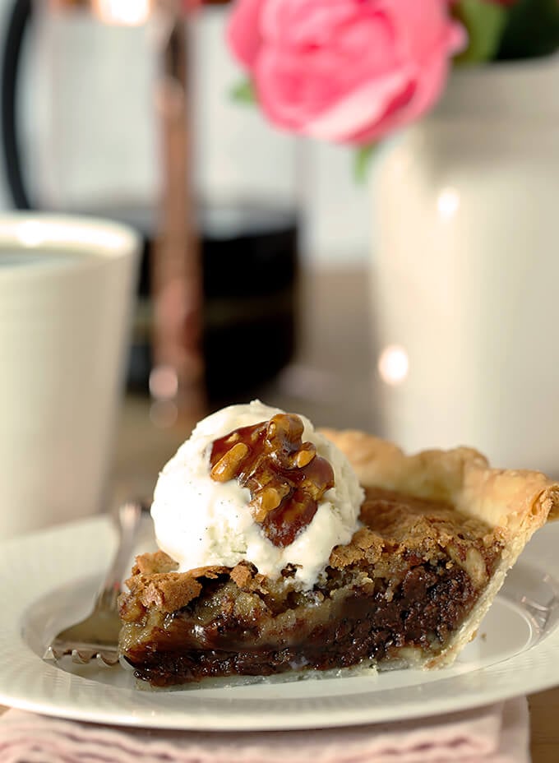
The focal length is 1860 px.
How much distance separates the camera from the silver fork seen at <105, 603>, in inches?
19.8
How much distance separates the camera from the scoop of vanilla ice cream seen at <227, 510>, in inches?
18.3
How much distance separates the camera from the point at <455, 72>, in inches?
24.0
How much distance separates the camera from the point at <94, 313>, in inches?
23.0
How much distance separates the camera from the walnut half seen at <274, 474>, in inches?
18.3
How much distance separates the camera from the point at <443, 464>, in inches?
20.4
